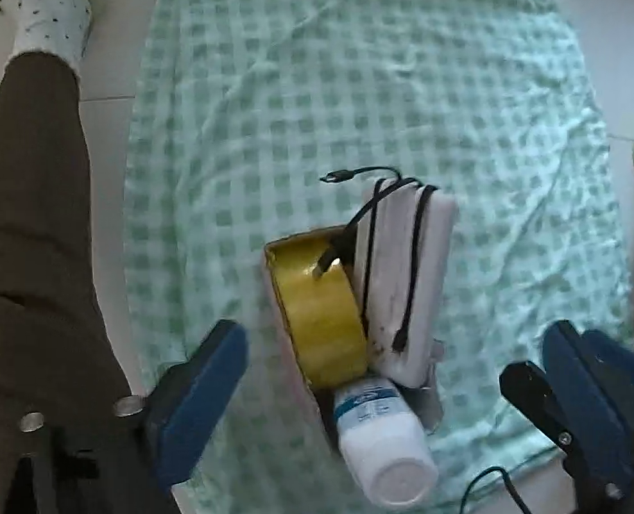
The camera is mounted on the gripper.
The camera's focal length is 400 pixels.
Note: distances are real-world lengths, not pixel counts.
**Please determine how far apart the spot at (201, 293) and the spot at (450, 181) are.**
Around 0.267 metres, point to point.

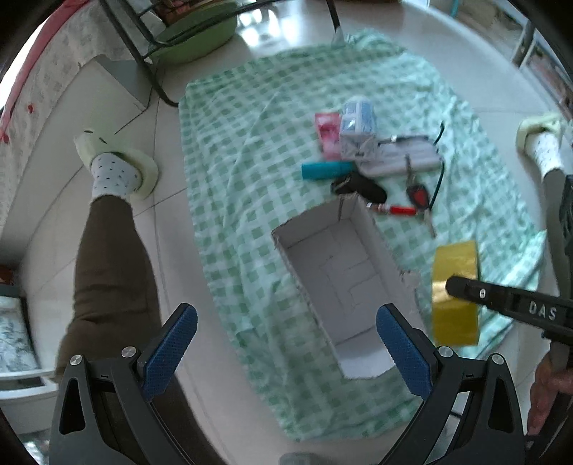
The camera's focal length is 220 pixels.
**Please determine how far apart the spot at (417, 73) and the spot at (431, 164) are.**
Around 0.253 metres, point to point.

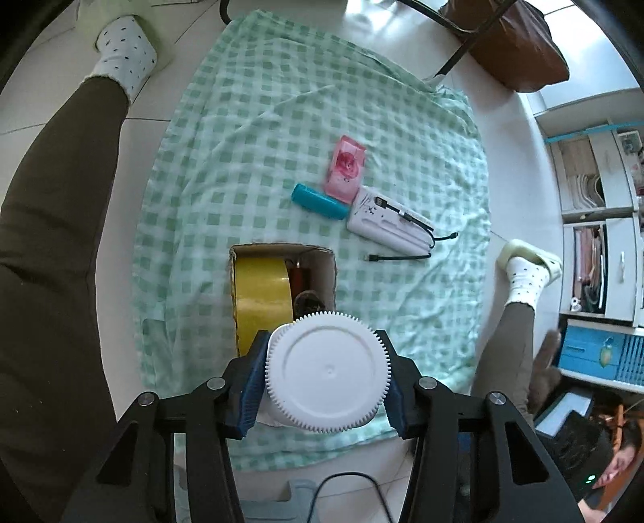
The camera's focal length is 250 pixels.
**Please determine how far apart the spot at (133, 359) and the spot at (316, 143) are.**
Around 0.376 metres, point to point.

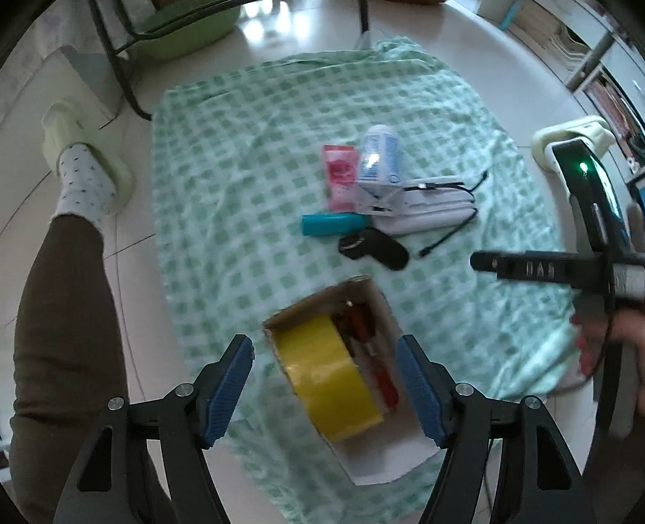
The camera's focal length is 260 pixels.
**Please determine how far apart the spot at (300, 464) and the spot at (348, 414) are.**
Around 0.149 metres, point to point.

